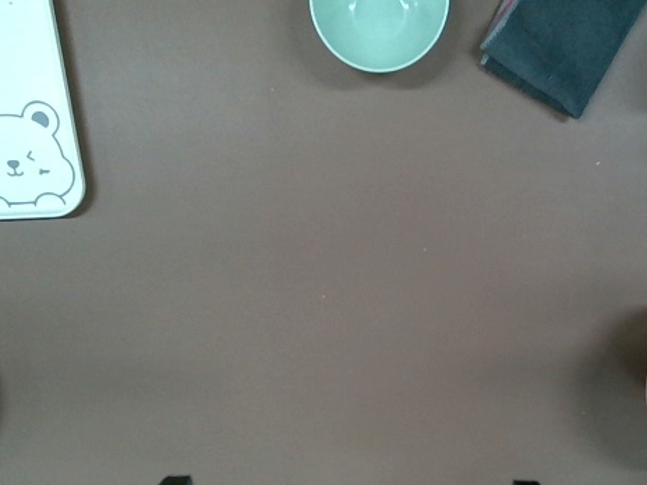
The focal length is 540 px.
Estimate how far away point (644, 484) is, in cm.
63.2
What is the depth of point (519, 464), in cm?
62.3
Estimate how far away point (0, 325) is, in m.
0.57
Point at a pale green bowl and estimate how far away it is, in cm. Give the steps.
Position in the image: (378, 9)
Opposite edges: (311, 16), (446, 16)
Apparent span = 446 − 311 = 135 px
Actual span ≈ 12.0 cm
Distance = focal length × actual span / apparent span = 540 × 12.0 / 135 = 48.0 cm
